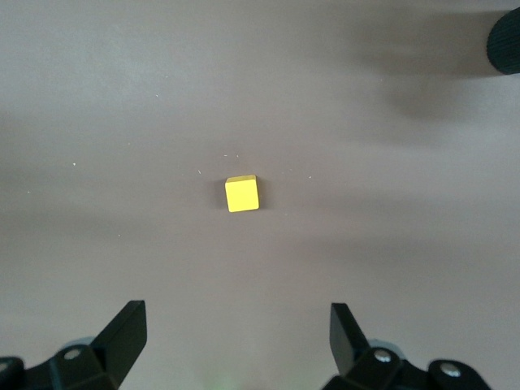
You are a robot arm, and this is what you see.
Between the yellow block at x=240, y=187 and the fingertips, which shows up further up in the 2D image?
In the 2D image, the yellow block at x=240, y=187 appears further up.
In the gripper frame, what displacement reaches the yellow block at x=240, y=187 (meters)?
Move 0.020 meters to the left, 0.034 meters up and 0.348 meters forward.
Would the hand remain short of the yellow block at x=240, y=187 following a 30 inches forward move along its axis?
no
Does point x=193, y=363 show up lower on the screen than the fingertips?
Yes.
